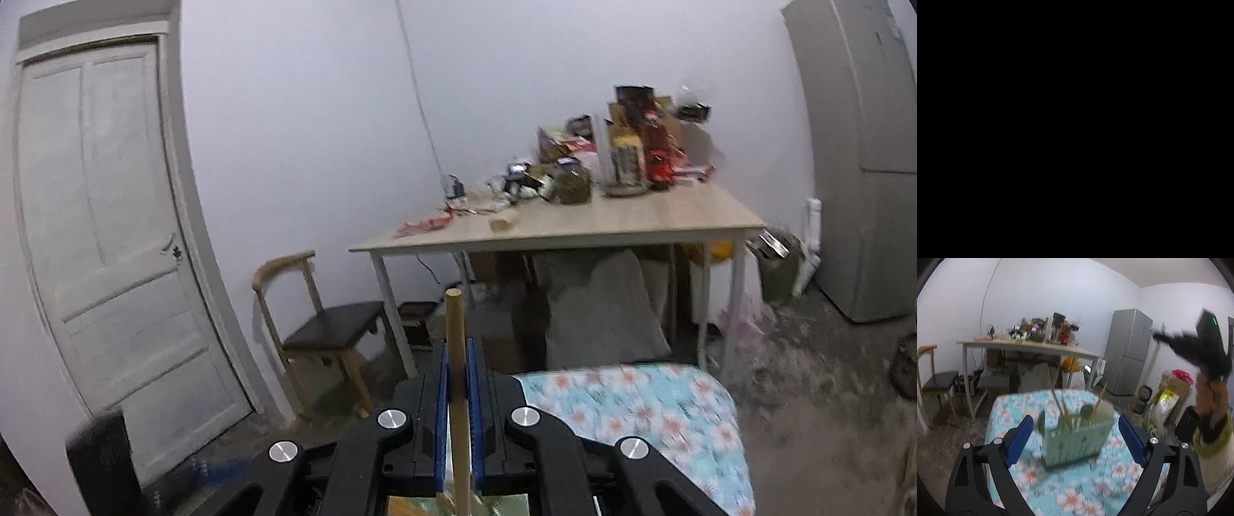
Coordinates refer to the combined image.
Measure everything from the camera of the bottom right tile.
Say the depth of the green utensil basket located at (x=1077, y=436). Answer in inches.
Relative to the camera, the green utensil basket located at (x=1077, y=436) sits at a depth of 9.9 in.
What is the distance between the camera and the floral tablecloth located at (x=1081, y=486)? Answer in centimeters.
In camera coordinates, the floral tablecloth located at (x=1081, y=486) has a depth of 22.3 cm.
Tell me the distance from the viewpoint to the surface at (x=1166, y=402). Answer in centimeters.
The range from the camera to the surface at (x=1166, y=402) is 135.5 cm.
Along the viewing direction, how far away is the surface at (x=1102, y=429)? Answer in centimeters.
The surface at (x=1102, y=429) has a depth from the camera of 28.2 cm.
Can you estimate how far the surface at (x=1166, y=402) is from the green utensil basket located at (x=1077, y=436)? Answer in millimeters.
The distance of the green utensil basket located at (x=1077, y=436) from the surface at (x=1166, y=402) is about 1679 mm.
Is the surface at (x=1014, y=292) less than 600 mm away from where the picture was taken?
no
